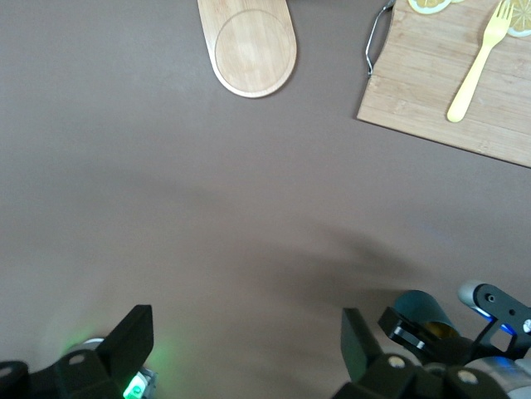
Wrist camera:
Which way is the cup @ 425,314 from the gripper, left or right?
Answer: I'd say right.
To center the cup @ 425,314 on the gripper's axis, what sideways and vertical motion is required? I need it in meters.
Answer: It's 0.243 meters right and 0.129 meters down.
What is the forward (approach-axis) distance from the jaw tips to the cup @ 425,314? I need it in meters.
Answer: About 0.299 meters, forward only.
